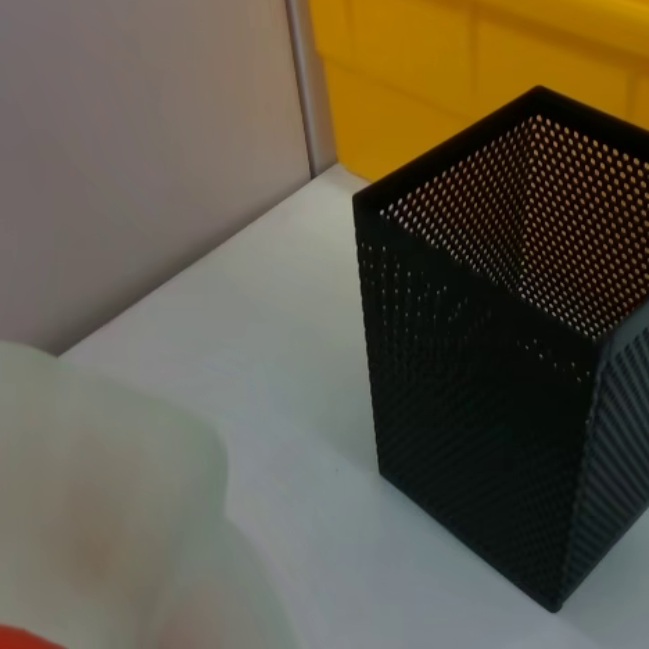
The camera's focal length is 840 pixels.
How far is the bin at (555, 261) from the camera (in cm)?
24.0
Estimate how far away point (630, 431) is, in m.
0.204
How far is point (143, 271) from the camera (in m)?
0.340
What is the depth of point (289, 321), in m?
0.327
